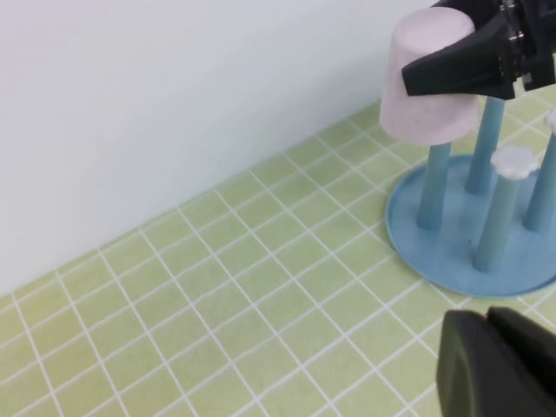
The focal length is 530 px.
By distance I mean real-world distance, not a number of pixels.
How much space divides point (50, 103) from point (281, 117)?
0.264 m

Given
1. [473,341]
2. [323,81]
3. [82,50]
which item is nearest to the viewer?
[473,341]

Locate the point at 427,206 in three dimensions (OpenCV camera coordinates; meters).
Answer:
(0.149, -0.008, 0.532)

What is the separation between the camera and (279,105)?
619mm

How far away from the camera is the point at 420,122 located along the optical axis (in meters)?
0.375

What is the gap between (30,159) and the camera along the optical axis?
48.2cm

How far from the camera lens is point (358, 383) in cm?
44.5

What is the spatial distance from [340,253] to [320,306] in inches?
2.61

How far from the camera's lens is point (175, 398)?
457mm

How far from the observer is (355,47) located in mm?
636

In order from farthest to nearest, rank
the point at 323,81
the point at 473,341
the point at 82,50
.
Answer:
the point at 323,81
the point at 82,50
the point at 473,341

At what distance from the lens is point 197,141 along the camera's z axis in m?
0.580

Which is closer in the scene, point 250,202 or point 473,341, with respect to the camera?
point 473,341

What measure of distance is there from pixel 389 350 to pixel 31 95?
0.375 metres

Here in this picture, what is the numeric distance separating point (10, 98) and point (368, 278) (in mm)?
354

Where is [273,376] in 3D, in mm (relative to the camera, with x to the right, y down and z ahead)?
(-6, 141, 459)

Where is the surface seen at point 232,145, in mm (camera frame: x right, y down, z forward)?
(-55, -80, 613)

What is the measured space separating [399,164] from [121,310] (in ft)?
1.132

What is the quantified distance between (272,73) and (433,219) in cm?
23.5

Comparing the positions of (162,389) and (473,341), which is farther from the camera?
(162,389)

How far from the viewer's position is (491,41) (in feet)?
1.040

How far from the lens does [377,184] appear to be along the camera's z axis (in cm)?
59.8
